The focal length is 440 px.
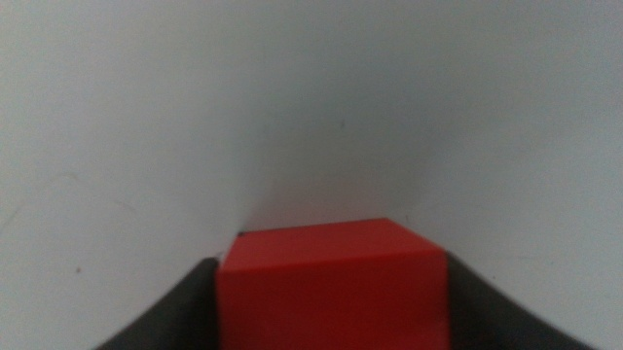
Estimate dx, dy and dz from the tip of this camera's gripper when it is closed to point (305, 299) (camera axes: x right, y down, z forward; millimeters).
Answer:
(-6, -1, -19)

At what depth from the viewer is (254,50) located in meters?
0.14

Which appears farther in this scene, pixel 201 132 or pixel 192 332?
pixel 201 132

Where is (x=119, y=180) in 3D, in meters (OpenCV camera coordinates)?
(-0.063, 0.001, 0.141)

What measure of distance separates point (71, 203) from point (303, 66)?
0.282 feet

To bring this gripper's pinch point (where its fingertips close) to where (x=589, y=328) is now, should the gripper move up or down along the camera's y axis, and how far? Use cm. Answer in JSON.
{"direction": "down", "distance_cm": 2.5}

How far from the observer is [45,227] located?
0.14m

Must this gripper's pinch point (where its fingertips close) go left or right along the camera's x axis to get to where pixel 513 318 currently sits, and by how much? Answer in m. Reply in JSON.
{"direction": "right", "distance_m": 0.033}

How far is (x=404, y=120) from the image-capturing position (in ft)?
0.49

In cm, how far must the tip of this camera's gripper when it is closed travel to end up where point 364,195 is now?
3.9

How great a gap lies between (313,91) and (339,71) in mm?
11

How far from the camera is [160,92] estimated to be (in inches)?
5.56

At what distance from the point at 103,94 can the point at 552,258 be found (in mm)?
160

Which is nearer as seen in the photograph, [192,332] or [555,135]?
[192,332]

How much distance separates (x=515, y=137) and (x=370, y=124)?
0.166ft

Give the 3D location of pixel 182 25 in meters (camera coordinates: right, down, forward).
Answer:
(-0.043, -0.049, 0.141)

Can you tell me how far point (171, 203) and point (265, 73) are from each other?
0.171 ft

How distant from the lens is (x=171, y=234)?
14.3cm

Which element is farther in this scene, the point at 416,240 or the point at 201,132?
the point at 201,132

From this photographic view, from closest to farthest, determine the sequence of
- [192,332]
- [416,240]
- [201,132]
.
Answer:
[192,332] → [416,240] → [201,132]

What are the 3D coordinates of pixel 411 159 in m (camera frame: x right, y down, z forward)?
(0.032, -0.006, 0.149)

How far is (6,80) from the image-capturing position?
0.14 metres

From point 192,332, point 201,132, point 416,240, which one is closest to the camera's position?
point 192,332

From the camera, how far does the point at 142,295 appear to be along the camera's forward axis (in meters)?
0.14

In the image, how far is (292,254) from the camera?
110 millimetres

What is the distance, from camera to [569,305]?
0.15m

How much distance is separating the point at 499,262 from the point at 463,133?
0.05 m
